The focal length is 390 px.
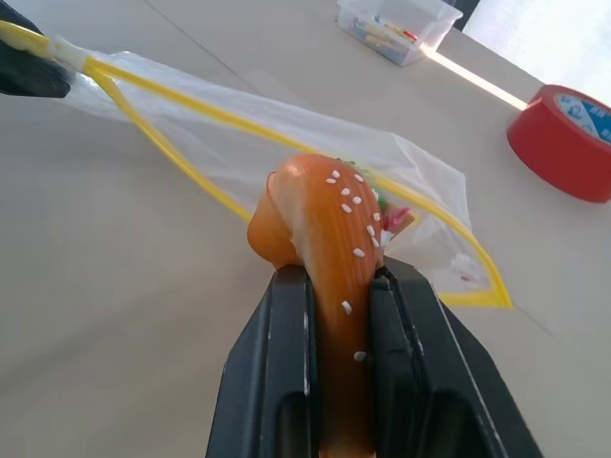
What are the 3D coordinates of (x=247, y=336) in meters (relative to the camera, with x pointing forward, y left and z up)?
(0.066, 0.010, -0.018)

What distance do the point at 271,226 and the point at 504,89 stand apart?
1.501ft

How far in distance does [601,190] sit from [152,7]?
0.40 m

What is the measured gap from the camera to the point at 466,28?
2.373ft

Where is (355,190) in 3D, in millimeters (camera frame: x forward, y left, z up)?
(82, -10, 8)

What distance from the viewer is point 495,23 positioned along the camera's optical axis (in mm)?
691

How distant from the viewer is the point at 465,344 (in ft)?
0.21

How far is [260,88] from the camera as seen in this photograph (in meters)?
0.28

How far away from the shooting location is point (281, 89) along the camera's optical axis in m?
0.29

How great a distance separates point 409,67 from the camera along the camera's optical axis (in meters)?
0.40

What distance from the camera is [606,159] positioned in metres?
0.31

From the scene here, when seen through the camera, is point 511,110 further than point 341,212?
Yes

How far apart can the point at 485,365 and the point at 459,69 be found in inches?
18.00

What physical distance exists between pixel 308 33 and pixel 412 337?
1.252ft

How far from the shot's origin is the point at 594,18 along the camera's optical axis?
598 mm

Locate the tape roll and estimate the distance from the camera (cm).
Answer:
(568, 140), 31.4 cm

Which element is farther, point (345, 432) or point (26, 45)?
point (26, 45)

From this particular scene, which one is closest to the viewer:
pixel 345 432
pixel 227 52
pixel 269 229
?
pixel 345 432
